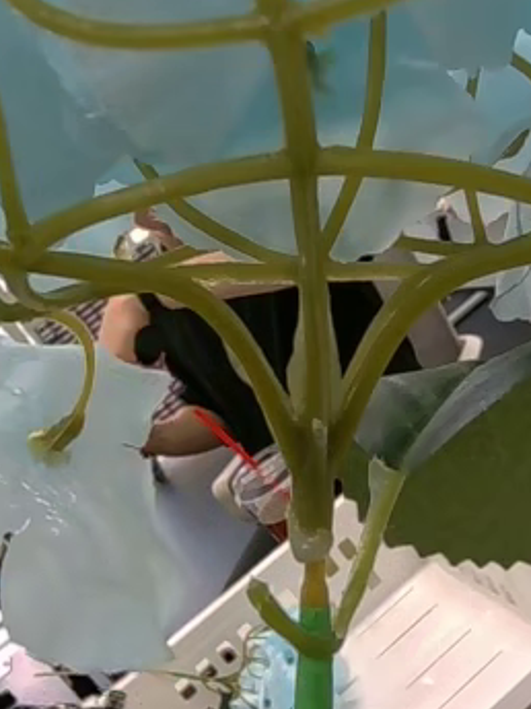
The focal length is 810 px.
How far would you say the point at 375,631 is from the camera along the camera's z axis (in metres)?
0.746

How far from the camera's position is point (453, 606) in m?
0.707

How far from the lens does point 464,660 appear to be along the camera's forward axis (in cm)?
63.9

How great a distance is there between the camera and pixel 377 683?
2.233 ft

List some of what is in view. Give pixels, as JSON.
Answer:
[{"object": "fluffy pale-blue hydrangea flower", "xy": [309, 104]}]

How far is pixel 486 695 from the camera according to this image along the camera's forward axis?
590 millimetres

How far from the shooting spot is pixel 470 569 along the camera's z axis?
0.706m

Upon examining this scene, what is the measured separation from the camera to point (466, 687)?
61.0cm
